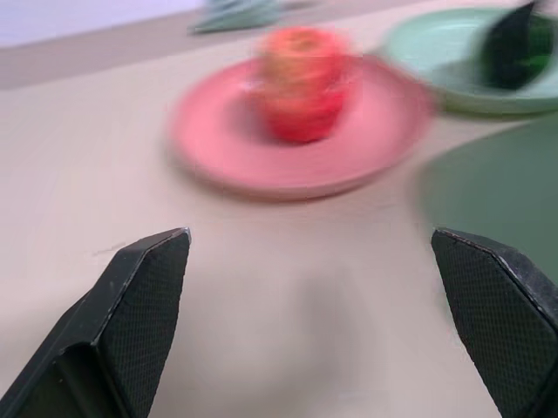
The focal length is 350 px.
Question: How far into the scene is point column 361, row 194, counting from the camera?
Answer: 21.3 centimetres

Question: How far into the scene is point column 153, row 306, counting from the camera?
Answer: 7.4 centimetres

Question: How far into the scene is point column 554, row 315, counting from the camera?
Answer: 5.8 centimetres

Question: How far into the scene is point column 126, row 395, counting from the camera?
Answer: 6.3 centimetres

Question: How far into the scene is point column 534, row 381, counting from the camera?
Answer: 6.1 centimetres

Question: How far into the scene is point column 491, row 31, counting from the camera?
Answer: 27.0 centimetres

Question: Find the distance between point column 267, row 359 and the camera.
Answer: 14.1 centimetres

Question: What's the length of the vector from point column 267, row 359 to point column 554, row 315?
Answer: 10.7 centimetres

